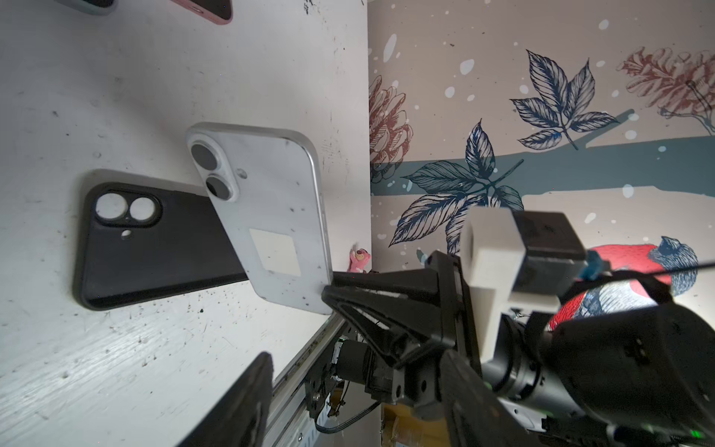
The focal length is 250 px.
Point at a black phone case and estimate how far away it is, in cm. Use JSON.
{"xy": [175, 256], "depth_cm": 19.8}
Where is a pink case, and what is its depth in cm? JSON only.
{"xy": [212, 16], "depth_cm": 21.5}
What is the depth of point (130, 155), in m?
0.170
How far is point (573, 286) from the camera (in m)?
0.124
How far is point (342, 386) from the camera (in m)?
0.510
